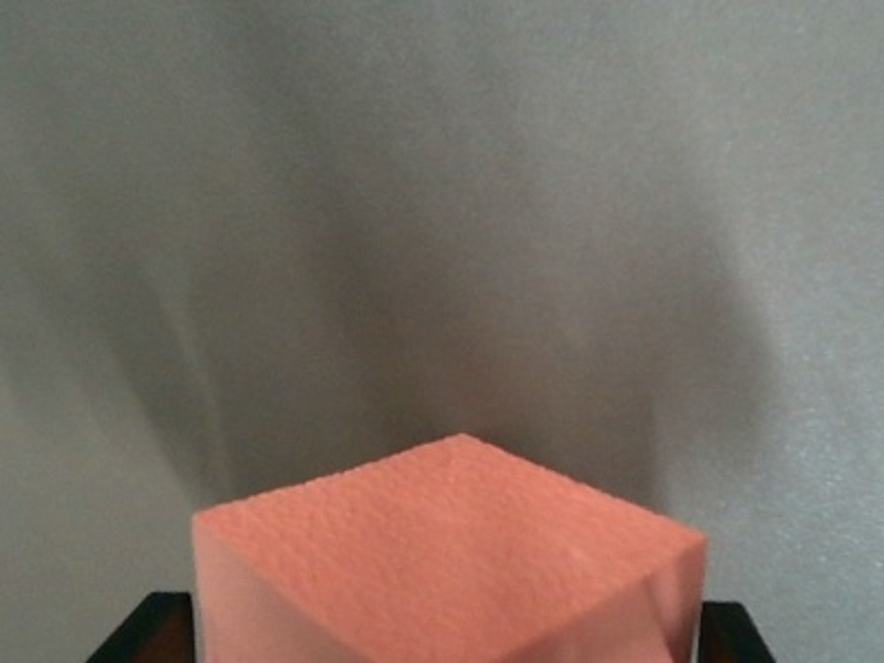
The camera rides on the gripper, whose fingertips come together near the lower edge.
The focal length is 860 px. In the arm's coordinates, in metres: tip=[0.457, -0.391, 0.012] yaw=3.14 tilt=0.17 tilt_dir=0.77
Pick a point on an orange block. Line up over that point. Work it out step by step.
Orange block: pixel (451, 551)
Where the gripper would land: (464, 600)
Error right in the image: about 0.007 m
Error up in the image: about 0.035 m
Image right, in the arm's axes = (cos(yaw), sin(yaw)) = (cos(3.14), sin(3.14)) = (-1.000, 0.002)
Image up, in the arm's axes = (-sin(yaw), cos(yaw)) = (-0.002, -1.000)
Move = error right * image right + error up * image up = 0.007 * (-1.000, 0.002) + 0.035 * (-0.002, -1.000) = (-0.007, -0.035) m
Target = tip + move = (0.457, -0.391) + (-0.007, -0.035) = (0.450, -0.426) m
Distance to move = sqrt((-0.007)^2 + (-0.035)^2) = 0.036 m
Lined up to begin with (within 0.02 m)? 0.036 >= 0.02, so no
